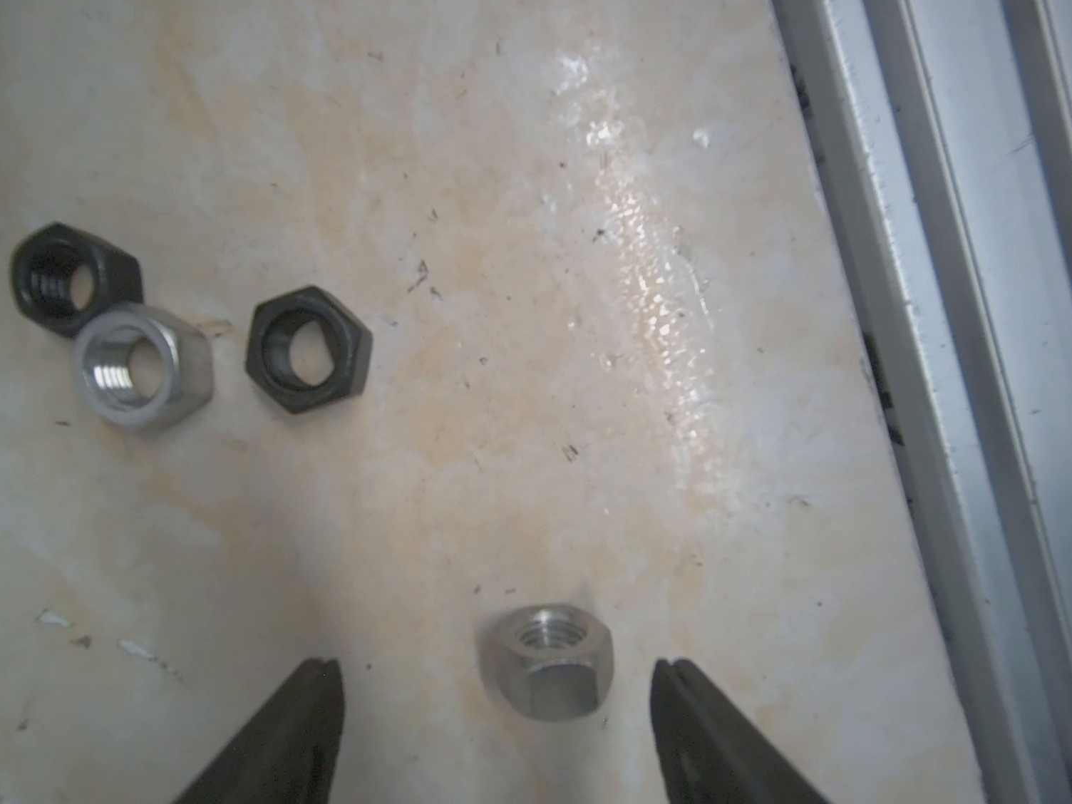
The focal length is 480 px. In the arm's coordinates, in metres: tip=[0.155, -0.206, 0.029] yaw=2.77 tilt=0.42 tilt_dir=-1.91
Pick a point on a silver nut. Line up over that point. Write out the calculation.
Silver nut: at (548, 664)
Spot straight below the gripper: (484, 621)
Gap right in the image ≈ 0.013 m
Gap up in the image ≈ 0.002 m
Image right, in the arm's axes = (cos(yaw), sin(yaw)) = (cos(2.77), sin(2.77)) = (-0.932, 0.363)
Image up, in the arm's axes = (-sin(yaw), cos(yaw)) = (-0.363, -0.932)
Move = gap right * image right + gap up * image up = 0.013 * (-0.932, 0.363) + 0.002 * (-0.363, -0.932) = (-0.013, 0.003) m
Goal = tip + move = (0.155, -0.206) + (-0.013, 0.003) = (0.142, -0.203) m
Distance to move = sqrt((-0.013)^2 + 0.003^2) = 0.013 m
Lined up already (within 0.02 m)? 0.013 < 0.02, so yes
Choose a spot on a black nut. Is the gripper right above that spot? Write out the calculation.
Black nut: at (307, 349)
Spot straight below the gripper: (484, 621)
Gap right in the image ≈ -0.042 m
Gap up in the image ≈ 0.061 m
Image right, in the arm's axes = (cos(yaw), sin(yaw)) = (cos(2.77), sin(2.77)) = (-0.932, 0.363)
Image up, in the arm's axes = (-sin(yaw), cos(yaw)) = (-0.363, -0.932)
Move = gap right * image right + gap up * image up = -0.042 * (-0.932, 0.363) + 0.061 * (-0.363, -0.932) = (0.017, -0.072) m
Goal = tip + move = (0.155, -0.206) + (0.017, -0.072) = (0.172, -0.278) m
Distance to move = sqrt(0.017^2 + (-0.072)^2) = 0.074 m
Lined up (within 0.02 m)? 0.074 >= 0.02, so no
